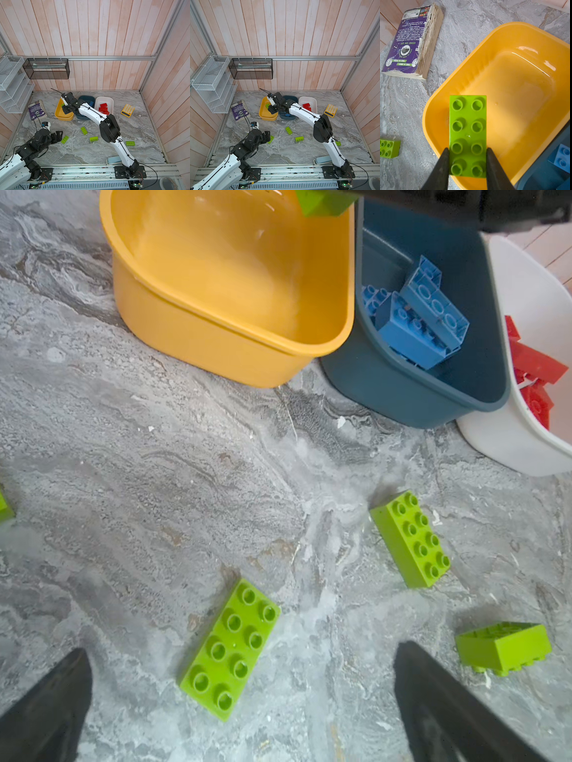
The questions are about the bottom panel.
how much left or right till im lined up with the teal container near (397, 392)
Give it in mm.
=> 123mm right
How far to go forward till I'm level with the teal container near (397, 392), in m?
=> 0.196m
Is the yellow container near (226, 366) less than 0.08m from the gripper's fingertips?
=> no
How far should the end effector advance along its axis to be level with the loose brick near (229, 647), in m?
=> 0.066m
